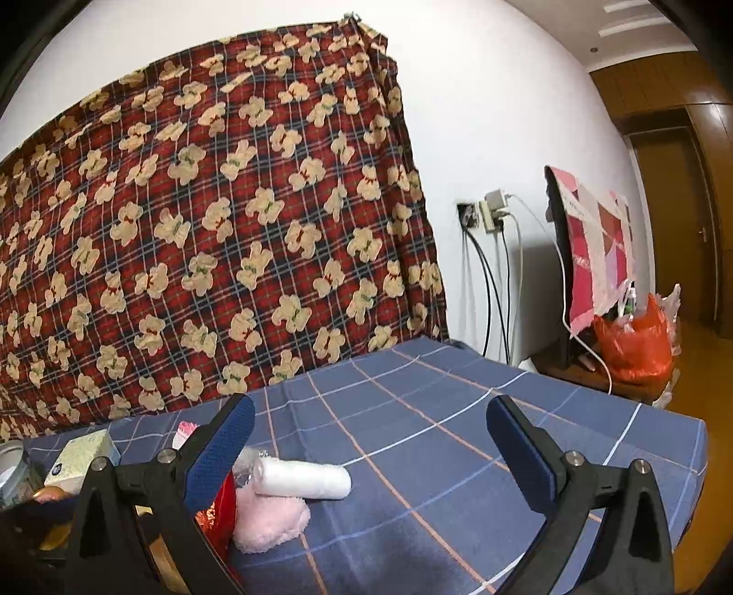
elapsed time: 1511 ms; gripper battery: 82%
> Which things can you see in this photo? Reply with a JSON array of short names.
["gripper fingers", "table with checked cloth", "patterned curtain", "white roll", "fluffy pink item", "shiny packet", "small box", "metallic container", "plugs and cables", "cloth-covered dark panel", "plastic bag", "wooden door"]
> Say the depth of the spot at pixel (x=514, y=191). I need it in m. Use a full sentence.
The distance from the camera to the spot at pixel (x=514, y=191) is 0.739 metres.
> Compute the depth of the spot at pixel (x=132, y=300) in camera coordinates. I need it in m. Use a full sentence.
The spot at pixel (x=132, y=300) has a depth from the camera of 0.372 metres.
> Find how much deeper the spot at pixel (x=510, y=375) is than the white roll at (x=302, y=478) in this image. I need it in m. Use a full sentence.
Behind the white roll at (x=302, y=478), at a greater camera distance, sits the spot at pixel (x=510, y=375), by 0.179 metres.
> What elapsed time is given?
The elapsed time given is 1511 ms.
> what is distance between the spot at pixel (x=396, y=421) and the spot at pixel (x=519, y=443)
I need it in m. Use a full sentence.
The distance from the spot at pixel (x=396, y=421) to the spot at pixel (x=519, y=443) is 0.264 metres.
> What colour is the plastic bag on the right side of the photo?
The plastic bag is red-orange.
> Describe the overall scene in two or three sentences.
A gripper with two padded fingers is held over a table covered with a checked cloth, with a few small items gathered toward the left. Behind the table, a patterned curtain hangs against a white wall beside some plugged-in cables. On the right there are a covered dark panel, a plastic bag and a wooden door.
